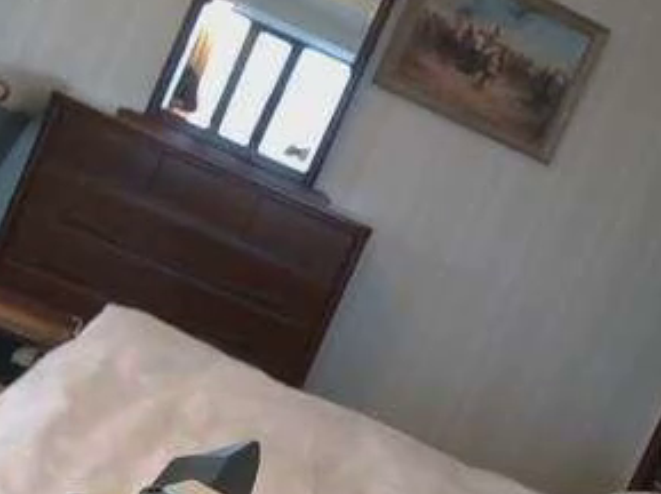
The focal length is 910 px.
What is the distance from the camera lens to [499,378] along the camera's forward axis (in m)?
3.762

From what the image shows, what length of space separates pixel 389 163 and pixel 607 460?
63.22 inches

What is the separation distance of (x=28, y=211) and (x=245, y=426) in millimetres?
1995

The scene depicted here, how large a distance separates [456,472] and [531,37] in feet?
7.903

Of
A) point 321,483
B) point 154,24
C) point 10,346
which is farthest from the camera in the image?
point 154,24

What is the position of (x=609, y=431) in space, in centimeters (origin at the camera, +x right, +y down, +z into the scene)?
(121.3, 80.1, 382.1)

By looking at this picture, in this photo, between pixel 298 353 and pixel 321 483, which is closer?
pixel 321 483

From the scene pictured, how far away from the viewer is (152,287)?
125.19 inches

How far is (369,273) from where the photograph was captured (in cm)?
367.4

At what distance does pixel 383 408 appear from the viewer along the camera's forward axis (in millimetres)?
3741

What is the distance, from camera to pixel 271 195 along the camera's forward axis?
10.394 ft

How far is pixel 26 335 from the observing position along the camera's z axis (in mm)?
1678

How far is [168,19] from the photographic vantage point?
11.512 ft

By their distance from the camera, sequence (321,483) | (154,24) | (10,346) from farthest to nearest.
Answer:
(154,24) → (10,346) → (321,483)

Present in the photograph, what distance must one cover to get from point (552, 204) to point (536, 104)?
0.420 m

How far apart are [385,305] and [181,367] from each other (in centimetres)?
221.2

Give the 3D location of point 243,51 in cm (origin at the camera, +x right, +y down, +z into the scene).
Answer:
(-32.4, -74.9, 351.8)

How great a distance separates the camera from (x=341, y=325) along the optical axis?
3.692 meters

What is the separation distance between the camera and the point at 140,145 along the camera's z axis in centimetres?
311.5

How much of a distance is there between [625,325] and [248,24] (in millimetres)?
1991

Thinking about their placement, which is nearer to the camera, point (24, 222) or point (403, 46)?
point (24, 222)

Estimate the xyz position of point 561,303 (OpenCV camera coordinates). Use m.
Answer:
(0.978, 0.237, 3.741)

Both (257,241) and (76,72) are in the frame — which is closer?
(257,241)
